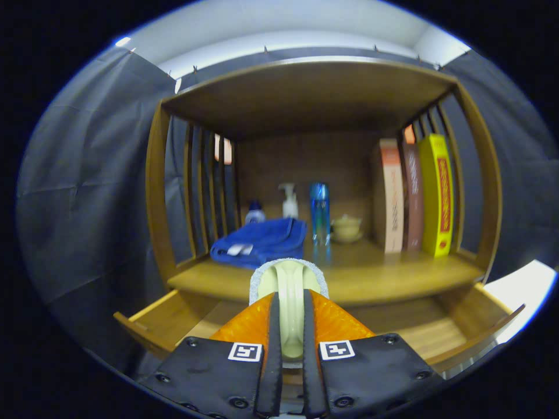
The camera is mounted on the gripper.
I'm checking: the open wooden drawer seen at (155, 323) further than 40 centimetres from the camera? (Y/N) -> N
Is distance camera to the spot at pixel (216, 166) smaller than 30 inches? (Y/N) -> Y
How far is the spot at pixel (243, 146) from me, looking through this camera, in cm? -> The spot at pixel (243, 146) sits about 61.1 centimetres away.
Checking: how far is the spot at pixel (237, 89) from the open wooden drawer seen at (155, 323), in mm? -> Approximately 492 millimetres.
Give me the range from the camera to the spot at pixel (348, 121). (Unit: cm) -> Depth: 46.4 centimetres.
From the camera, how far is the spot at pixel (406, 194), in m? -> The spot at pixel (406, 194) sits about 0.352 metres away.
